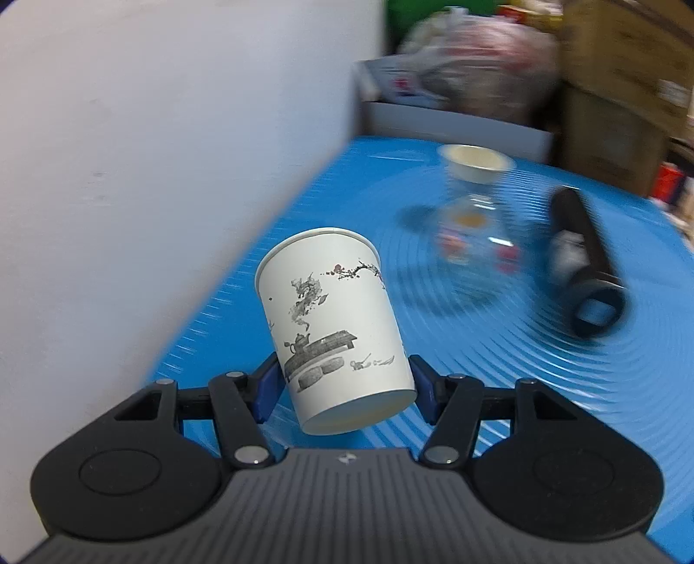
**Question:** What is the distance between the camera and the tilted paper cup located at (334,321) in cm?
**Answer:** About 11.9 cm

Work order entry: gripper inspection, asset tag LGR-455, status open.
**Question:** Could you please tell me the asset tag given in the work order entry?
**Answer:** The asset tag is LGR-455.

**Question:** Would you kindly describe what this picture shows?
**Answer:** A black two-fingered gripper holds a tilted white paper cup with an ink-style design above a blue table, with a clear container, a dark cylinder, cardboard boxes and plastic bags blurred in the background.

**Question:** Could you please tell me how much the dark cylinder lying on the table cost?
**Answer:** The photo can't show its price.

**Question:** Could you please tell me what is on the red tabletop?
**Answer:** The tabletop is actually blue, and it holds a clear container with a pale top and a dark cylinder, among other things.

